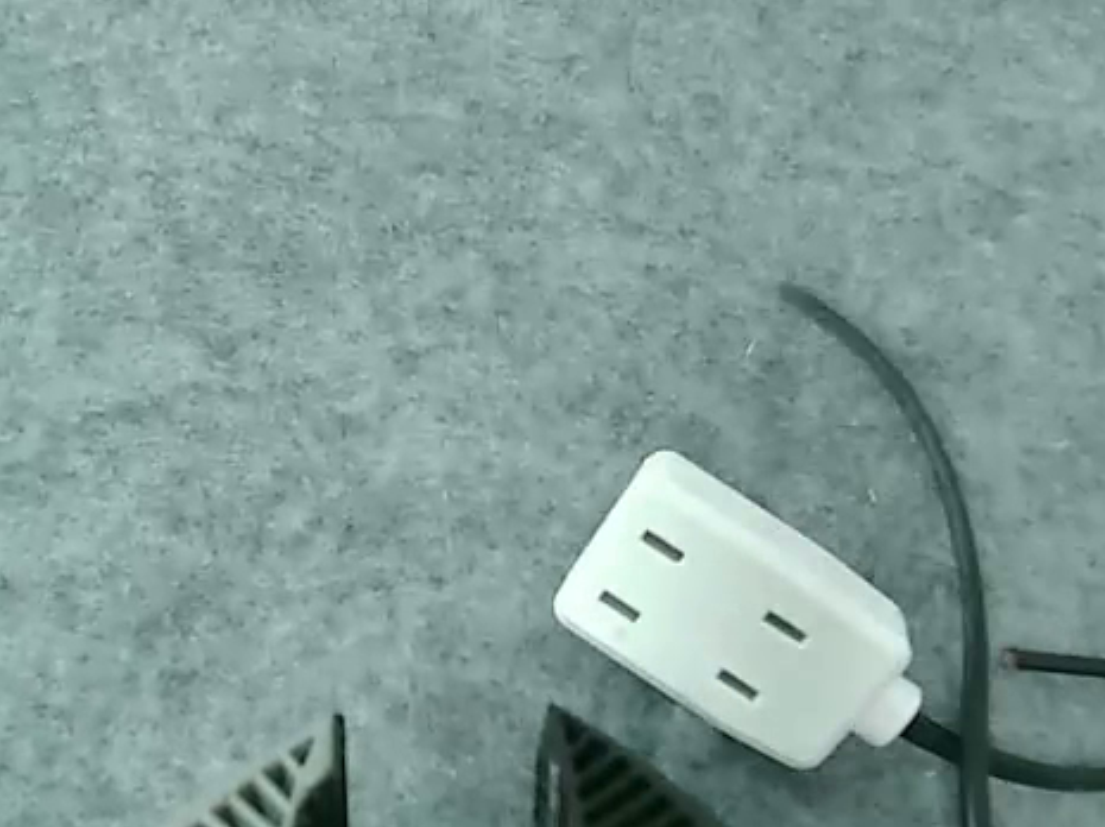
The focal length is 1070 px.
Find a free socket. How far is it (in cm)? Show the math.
Position in the image: (730, 614)
Opposite edges: (601, 526), (901, 726)
Size in the image = √((901 − 601)² + (726 − 526)²) = 361 px
True size ≈ 5.6 cm
Distance from the camera = focal length × true size ÷ size in the image = 1070 × 5.6 ÷ 361 = 16.6 cm
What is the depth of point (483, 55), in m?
0.236
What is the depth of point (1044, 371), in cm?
21.2
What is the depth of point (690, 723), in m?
0.181
